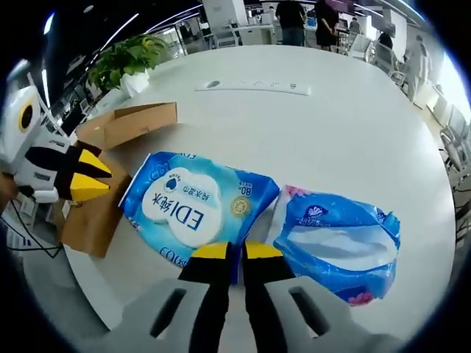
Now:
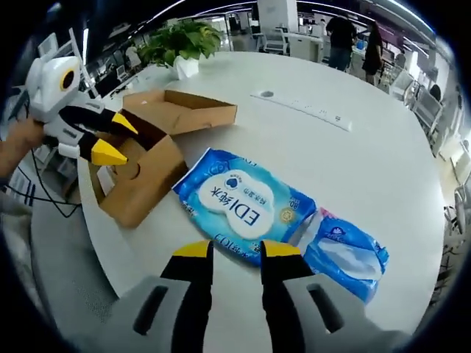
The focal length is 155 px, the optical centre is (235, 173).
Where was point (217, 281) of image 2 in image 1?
hidden
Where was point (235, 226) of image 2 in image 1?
[178, 234]
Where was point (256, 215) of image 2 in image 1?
[199, 215]
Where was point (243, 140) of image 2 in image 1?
[188, 136]
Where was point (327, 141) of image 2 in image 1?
[283, 111]
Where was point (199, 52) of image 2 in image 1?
[144, 64]
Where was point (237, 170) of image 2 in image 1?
[176, 168]
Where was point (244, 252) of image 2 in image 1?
hidden
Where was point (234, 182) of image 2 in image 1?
[173, 182]
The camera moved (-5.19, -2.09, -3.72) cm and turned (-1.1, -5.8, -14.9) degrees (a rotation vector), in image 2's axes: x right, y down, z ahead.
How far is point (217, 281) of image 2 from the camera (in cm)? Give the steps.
In image 1: hidden, so can't triangulate
Depth: about 16.7 cm
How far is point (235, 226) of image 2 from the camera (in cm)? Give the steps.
In image 1: (178, 234)
Lens distortion: too large to triangulate
Depth: about 17.6 cm
